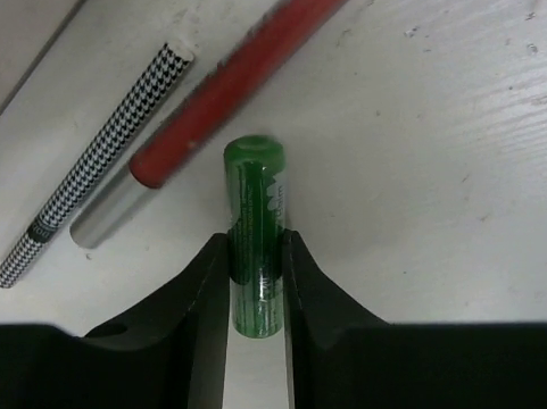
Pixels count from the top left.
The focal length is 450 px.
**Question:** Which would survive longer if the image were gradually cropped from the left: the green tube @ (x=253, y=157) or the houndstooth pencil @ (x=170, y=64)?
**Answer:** the green tube

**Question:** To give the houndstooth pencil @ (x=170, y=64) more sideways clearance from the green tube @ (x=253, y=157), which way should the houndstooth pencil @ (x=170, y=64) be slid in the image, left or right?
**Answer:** left

